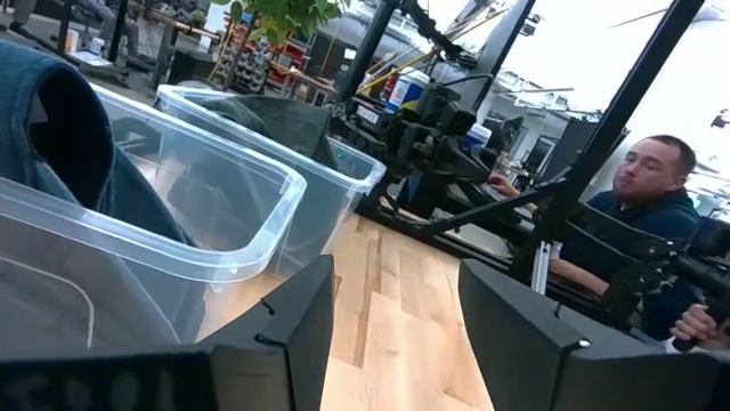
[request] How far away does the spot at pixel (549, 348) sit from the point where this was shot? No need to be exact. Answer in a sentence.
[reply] It's 64 mm away.
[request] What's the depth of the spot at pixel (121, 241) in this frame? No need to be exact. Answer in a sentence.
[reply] It's about 156 mm away.
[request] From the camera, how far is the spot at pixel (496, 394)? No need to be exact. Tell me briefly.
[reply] Around 83 mm.
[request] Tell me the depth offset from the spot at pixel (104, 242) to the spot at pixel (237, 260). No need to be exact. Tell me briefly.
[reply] 25 mm, approximately.
